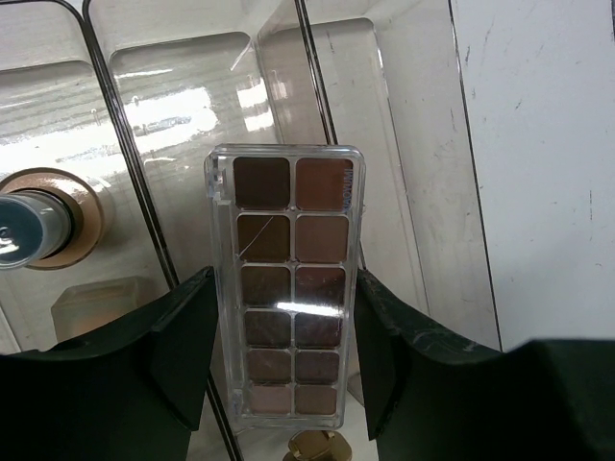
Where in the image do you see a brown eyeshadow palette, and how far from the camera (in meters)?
(288, 249), 0.138 meters

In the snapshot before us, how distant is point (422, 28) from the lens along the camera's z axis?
0.799 ft

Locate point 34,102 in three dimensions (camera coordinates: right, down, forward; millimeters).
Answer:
(-121, -60, 170)

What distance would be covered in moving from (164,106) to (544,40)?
28.6cm

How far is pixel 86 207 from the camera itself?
0.136m

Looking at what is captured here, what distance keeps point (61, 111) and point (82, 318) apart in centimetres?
9.6

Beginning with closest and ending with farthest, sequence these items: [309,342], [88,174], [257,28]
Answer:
[309,342] < [88,174] < [257,28]

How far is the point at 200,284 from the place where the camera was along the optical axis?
0.122m

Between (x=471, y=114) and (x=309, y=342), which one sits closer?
(x=309, y=342)

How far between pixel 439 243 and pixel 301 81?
14.7cm

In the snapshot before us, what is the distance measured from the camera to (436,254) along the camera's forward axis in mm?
270

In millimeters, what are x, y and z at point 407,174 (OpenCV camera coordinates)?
(72, -40, 252)

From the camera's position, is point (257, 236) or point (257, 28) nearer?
point (257, 236)

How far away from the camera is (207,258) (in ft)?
0.680

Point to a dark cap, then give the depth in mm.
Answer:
(37, 226), 96 mm

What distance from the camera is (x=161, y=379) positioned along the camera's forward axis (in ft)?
0.286

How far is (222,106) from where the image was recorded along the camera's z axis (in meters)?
0.201

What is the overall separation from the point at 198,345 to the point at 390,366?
6.1 centimetres

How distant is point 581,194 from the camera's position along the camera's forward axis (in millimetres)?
324
